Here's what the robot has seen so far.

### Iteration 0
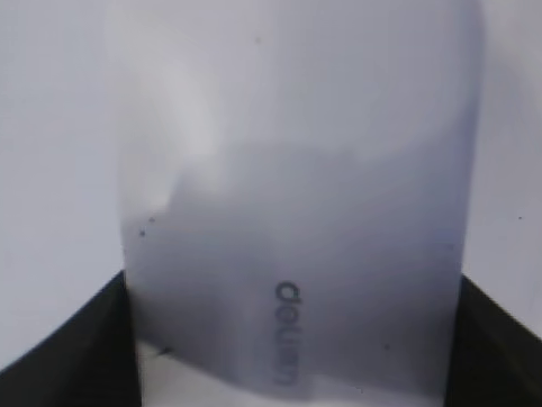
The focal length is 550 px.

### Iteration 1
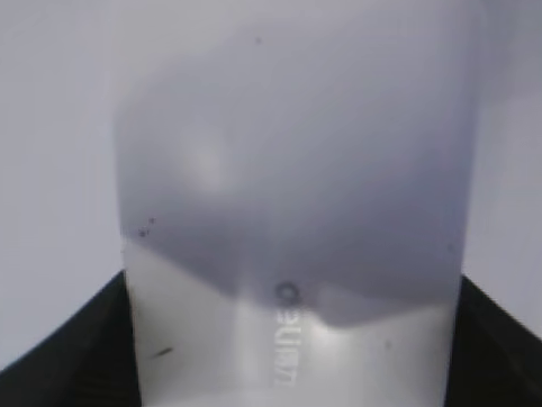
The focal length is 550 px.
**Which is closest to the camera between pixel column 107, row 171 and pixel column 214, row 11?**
pixel column 214, row 11

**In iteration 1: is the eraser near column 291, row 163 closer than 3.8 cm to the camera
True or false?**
False

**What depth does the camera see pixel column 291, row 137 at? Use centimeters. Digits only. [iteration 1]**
9.0

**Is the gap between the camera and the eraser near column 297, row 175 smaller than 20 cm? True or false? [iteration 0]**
True

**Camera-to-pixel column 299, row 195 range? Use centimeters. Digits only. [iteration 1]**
9.3

